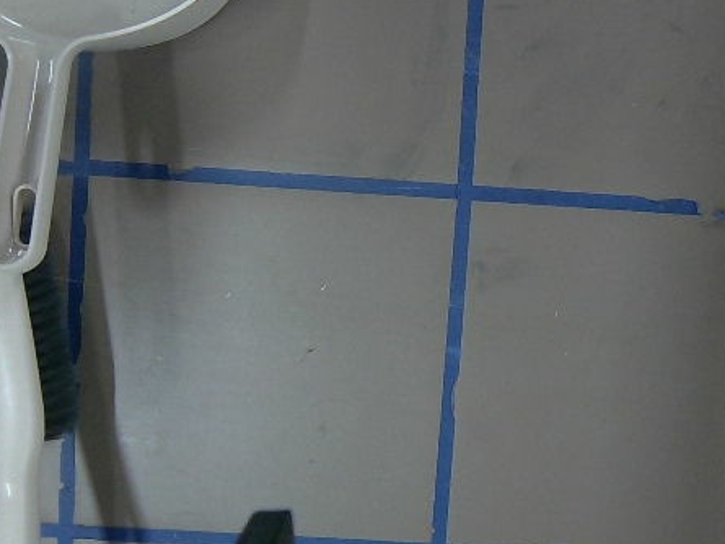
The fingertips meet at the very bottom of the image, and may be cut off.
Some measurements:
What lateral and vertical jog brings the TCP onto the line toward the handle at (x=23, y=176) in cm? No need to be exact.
Left: 25 centimetres and up: 7 centimetres
